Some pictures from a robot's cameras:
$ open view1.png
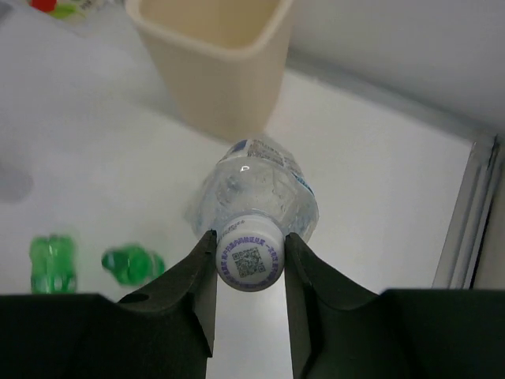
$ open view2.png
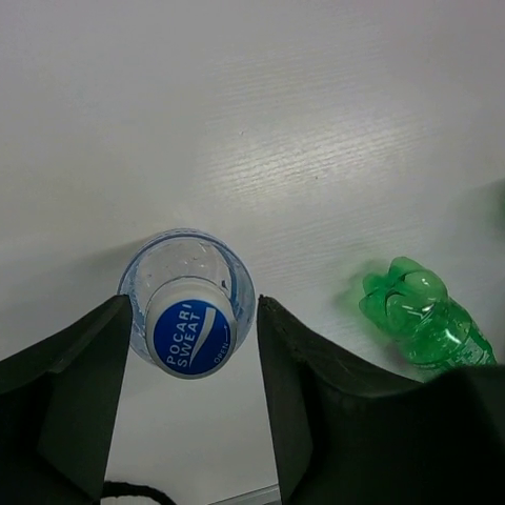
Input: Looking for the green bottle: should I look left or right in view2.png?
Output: right
